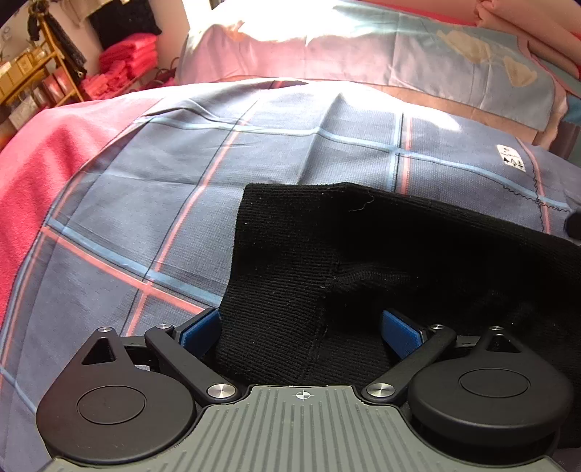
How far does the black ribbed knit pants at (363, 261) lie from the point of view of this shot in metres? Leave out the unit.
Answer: 0.155
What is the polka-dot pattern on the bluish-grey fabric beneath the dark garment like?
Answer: That fabric doesn't have polka dots; it has a plaid pattern of crossing stripes.
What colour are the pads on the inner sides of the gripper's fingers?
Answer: The pads are blue.
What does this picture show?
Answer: A two-fingered gripper is positioned at a dark piece of clothing lying on plaid fabric, with more folded and draped cloth in the background.
